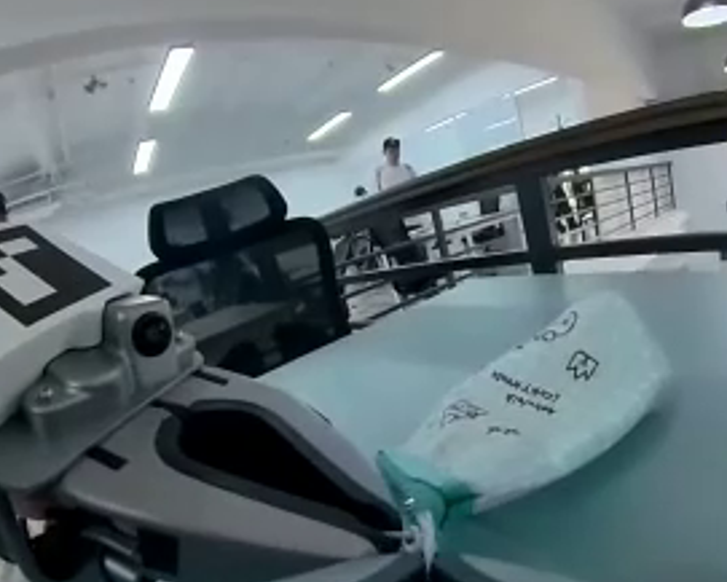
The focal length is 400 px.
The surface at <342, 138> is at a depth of 597.2 cm.
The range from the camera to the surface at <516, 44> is 344.1 cm.
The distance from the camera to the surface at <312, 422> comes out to 16.5 cm.
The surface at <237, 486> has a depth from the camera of 11.9 cm.
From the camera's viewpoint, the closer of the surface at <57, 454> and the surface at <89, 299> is the surface at <57, 454>.
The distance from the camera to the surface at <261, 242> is 109.9 cm.
